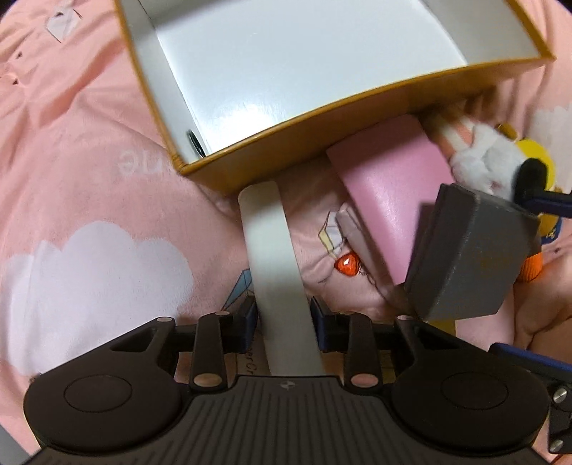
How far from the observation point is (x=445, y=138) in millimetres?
153

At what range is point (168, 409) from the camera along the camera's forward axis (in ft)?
0.151

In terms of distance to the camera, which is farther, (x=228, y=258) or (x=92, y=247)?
(x=228, y=258)

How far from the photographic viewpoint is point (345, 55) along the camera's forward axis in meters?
0.161

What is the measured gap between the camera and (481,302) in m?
0.111

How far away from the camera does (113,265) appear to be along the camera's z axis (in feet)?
0.352

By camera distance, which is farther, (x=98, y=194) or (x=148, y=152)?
(x=148, y=152)

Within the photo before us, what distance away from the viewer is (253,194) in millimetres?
152

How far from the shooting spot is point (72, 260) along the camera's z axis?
10.0cm

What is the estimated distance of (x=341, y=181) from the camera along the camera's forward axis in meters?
0.173

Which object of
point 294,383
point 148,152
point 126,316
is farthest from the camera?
point 148,152

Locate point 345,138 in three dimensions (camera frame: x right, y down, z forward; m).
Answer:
(0.035, -0.060, 0.151)

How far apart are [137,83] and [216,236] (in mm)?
135

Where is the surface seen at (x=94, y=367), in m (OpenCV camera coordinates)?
(-0.053, 0.036, 0.053)

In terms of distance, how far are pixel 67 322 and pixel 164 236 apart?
0.226 feet

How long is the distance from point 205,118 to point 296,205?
8.4 cm

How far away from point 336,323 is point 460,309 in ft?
0.229

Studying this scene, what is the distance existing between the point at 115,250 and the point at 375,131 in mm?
159

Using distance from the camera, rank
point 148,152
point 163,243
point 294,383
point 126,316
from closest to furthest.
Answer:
1. point 294,383
2. point 126,316
3. point 163,243
4. point 148,152

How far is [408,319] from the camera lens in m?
0.093

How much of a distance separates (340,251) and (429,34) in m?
0.221

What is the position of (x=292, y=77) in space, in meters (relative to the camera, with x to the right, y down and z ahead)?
(0.004, -0.110, 0.160)

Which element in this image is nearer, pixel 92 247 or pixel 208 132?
pixel 92 247
